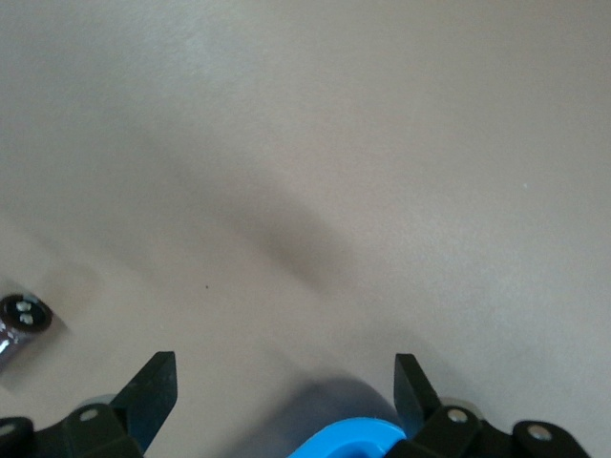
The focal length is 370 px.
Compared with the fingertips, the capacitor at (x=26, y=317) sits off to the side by 154 millimetres left.
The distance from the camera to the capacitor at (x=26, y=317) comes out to 214 millimetres.
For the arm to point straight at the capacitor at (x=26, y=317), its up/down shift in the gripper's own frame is 9 millimetres up.
